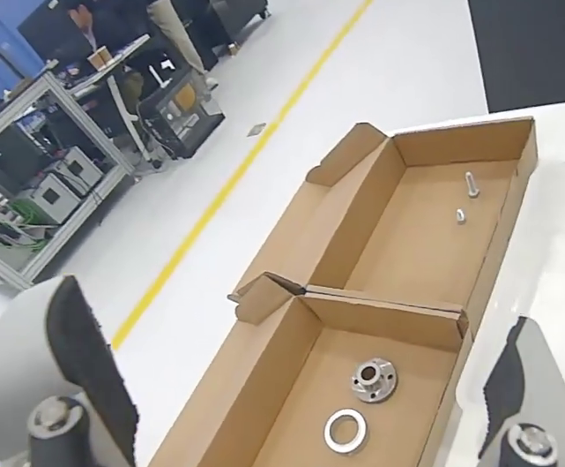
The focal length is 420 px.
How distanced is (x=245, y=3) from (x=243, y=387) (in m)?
4.75

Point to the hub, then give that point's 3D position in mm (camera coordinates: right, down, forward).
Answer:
(372, 380), at (103, 165, 460)

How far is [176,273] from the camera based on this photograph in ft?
7.32

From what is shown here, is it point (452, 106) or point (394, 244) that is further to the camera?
point (452, 106)

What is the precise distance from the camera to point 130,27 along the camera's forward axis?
335.3 cm

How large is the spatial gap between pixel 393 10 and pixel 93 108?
7.801ft

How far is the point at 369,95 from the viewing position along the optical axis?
2.57 m

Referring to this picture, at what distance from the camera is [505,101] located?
130.7cm

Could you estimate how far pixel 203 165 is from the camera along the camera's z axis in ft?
9.91

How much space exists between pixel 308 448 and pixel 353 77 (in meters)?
2.70

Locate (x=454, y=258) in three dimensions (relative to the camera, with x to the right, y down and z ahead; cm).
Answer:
(22.8, 3.2, 55.4)

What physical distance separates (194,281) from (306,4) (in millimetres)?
3473

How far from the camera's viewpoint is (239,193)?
248.7 centimetres

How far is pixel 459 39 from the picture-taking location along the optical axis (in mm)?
2559

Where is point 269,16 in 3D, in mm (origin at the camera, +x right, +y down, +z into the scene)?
(-139, -2300, 4844)

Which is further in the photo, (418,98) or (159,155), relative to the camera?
(159,155)

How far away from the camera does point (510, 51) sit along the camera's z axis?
3.933ft

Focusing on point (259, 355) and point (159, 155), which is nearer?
point (259, 355)
